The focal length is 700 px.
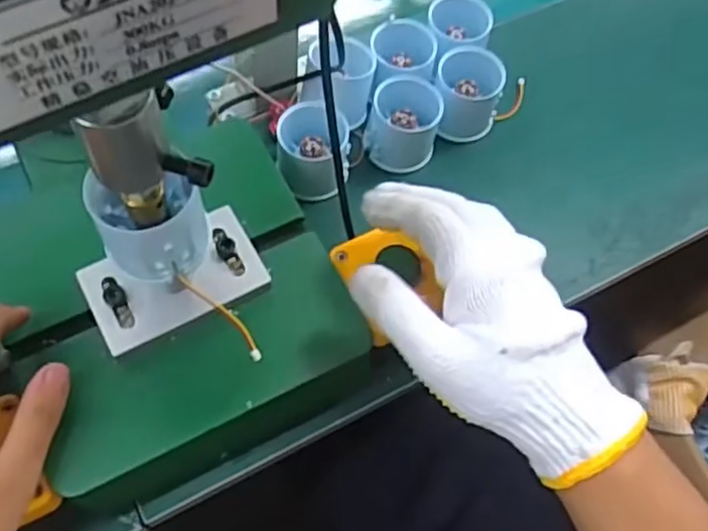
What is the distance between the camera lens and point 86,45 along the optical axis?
160 millimetres

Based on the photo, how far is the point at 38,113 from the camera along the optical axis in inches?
6.61

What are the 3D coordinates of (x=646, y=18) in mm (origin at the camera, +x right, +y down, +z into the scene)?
(264, -223, 638)

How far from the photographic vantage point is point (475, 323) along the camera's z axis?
34.4 centimetres

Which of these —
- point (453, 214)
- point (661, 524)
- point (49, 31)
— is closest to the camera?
point (49, 31)

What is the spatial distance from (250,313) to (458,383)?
0.14 meters

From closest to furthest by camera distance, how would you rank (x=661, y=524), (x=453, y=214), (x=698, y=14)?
(x=661, y=524) → (x=453, y=214) → (x=698, y=14)

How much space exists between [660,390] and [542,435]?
0.52 metres

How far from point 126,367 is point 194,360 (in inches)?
1.49

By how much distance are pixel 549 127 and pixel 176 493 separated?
406 mm

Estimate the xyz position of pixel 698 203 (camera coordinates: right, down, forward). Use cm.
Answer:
(27.0, -4.9, 55.3)

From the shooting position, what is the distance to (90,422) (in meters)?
0.38

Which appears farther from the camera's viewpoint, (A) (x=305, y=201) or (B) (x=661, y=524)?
(A) (x=305, y=201)

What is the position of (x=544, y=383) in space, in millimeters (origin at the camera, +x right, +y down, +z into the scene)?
(92, 57, 338)

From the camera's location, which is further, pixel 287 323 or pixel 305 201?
pixel 305 201

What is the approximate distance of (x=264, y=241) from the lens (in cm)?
43.5

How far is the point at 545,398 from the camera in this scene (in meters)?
0.34

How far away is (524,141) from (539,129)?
0.066ft

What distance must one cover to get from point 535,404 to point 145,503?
244 millimetres

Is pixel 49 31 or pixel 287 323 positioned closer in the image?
pixel 49 31

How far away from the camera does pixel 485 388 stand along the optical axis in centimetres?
34.0

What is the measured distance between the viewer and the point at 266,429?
1.461ft

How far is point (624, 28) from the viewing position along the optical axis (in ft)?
2.07
